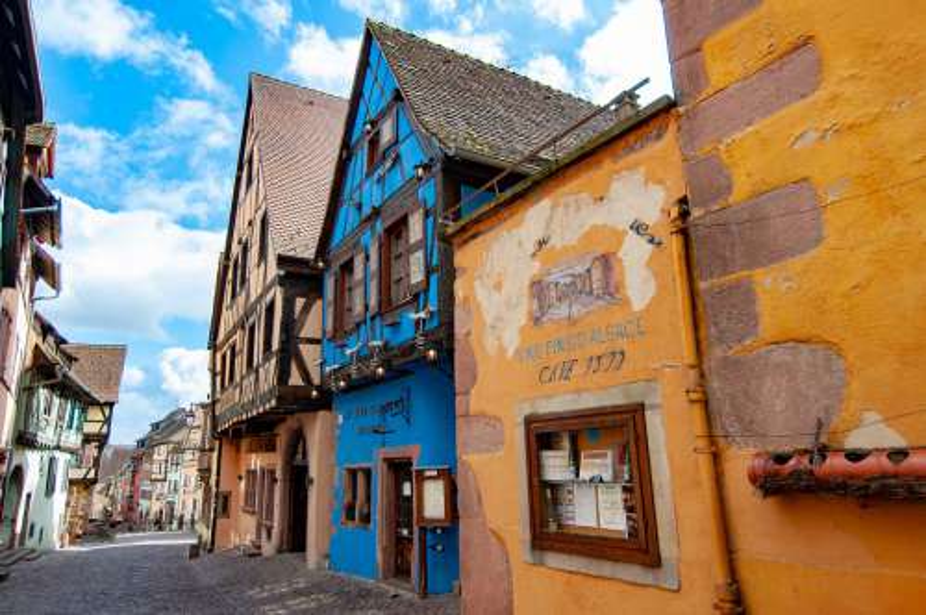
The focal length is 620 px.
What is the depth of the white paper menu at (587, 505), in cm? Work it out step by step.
Opposite edges: (584, 483), (586, 527)
Actual size ≈ 32.4 cm
Apparent size = sqrt((586 - 584)^2 + (527 - 483)^2) = 44 px
Depth = focal length * actual size / apparent size = 620 * 32.4 / 44 = 456.5 cm
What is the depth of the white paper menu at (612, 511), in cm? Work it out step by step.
Opposite edges: (610, 483), (613, 531)
Actual size ≈ 33.5 cm
Apparent size = sqrt((613 - 610)^2 + (531 - 483)^2) = 48 px
Depth = focal length * actual size / apparent size = 620 * 33.5 / 48 = 432.7 cm
